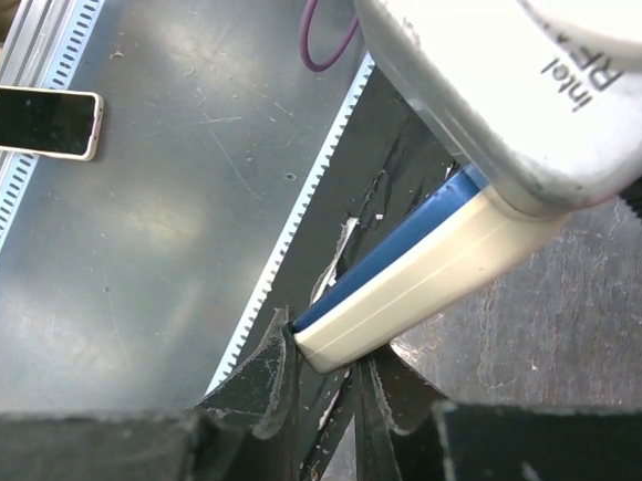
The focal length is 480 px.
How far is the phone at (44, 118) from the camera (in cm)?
58.2
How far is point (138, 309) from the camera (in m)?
0.541
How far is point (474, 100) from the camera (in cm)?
5.1
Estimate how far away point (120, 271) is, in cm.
55.0
